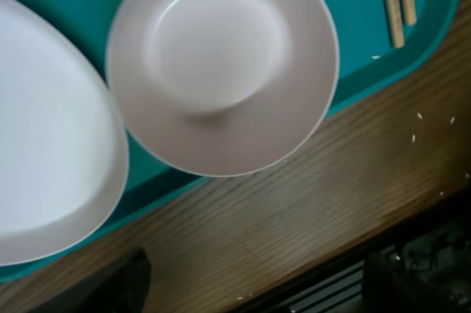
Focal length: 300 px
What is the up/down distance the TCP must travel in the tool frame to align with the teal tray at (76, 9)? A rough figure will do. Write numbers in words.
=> Seventy-two millimetres up.
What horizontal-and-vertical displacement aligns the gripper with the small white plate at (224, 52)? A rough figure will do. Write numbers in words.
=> Twenty-one millimetres left, forty-seven millimetres up.
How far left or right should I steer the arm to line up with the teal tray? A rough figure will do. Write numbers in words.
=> One hundred one millimetres left.
